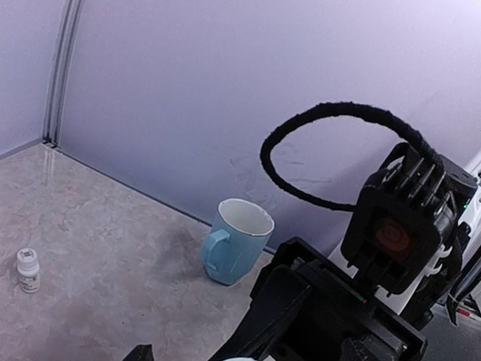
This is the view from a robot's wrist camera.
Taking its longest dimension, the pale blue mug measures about 0.129 m.
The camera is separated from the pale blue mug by 0.418 m.
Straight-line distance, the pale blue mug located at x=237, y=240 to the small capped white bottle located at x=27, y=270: 0.269 m.
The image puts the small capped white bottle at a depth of 0.314 m.
